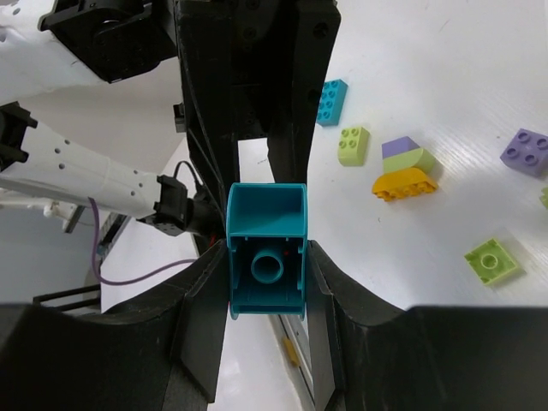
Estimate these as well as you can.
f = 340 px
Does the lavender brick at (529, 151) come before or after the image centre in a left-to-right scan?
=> after
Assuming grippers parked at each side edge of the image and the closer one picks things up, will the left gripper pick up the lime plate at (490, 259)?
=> no
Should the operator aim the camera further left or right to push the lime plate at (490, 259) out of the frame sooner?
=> left
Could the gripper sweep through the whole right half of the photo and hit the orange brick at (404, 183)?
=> yes
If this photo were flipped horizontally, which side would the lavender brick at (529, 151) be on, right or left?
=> left
